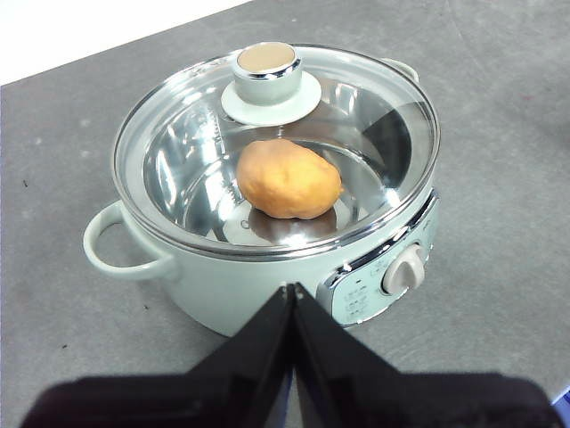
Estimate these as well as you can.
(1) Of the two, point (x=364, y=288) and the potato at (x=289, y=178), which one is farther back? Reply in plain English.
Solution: Comparing point (x=364, y=288) with the potato at (x=289, y=178), the object at greater depth is the potato at (x=289, y=178).
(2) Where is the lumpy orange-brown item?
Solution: It is inside the pot, under the see-through lid.
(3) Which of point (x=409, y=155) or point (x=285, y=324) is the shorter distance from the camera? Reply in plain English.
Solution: Measured from the camera, the closer of point (x=409, y=155) and point (x=285, y=324) is point (x=285, y=324).
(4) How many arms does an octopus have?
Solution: An octopus has eight arms.
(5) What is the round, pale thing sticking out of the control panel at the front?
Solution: It is a control knob.
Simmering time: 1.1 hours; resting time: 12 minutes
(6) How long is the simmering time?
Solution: The simmering time is 1.1 hours.
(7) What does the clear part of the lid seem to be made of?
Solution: Clear glass
